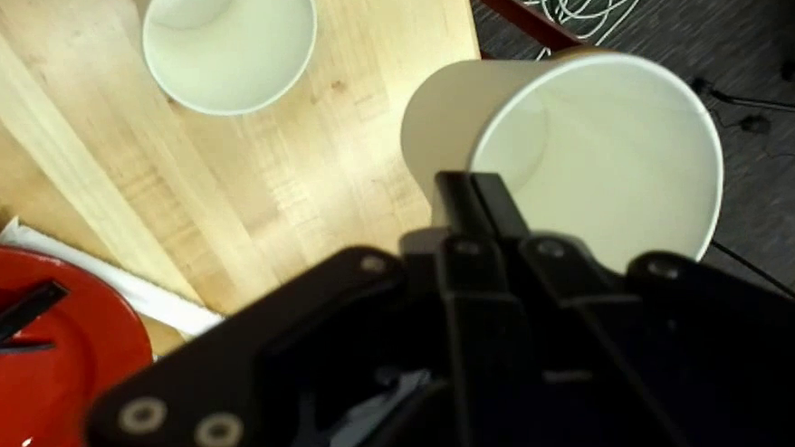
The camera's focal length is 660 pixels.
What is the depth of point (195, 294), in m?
0.47
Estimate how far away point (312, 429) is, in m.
0.10
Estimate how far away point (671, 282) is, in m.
0.12
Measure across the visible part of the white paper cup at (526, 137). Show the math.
Actual size ≈ 10.5 cm
Opposite edges: (406, 107), (723, 188)
Size in pixels = √((723 - 406)² + (188 - 107)²) = 327 px
